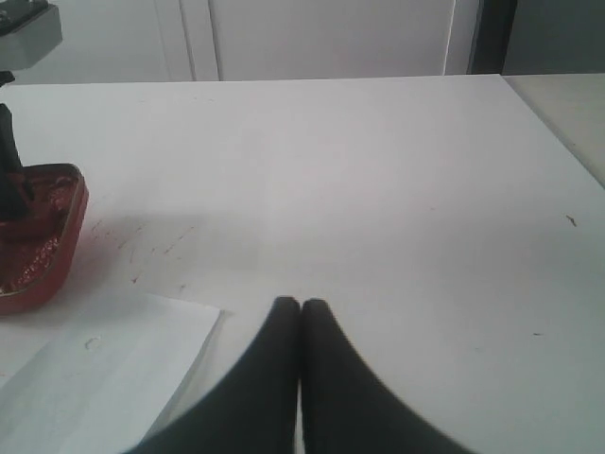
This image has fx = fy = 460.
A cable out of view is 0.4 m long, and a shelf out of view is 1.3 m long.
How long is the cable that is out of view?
The cable is 0.4 m long.

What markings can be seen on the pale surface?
A few small dark marks

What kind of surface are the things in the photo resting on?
They are resting on a flat, pale tabletop.

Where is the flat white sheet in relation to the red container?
The white sheet lies next to the red container, on the side nearer the camera.

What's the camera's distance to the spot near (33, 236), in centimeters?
38.6

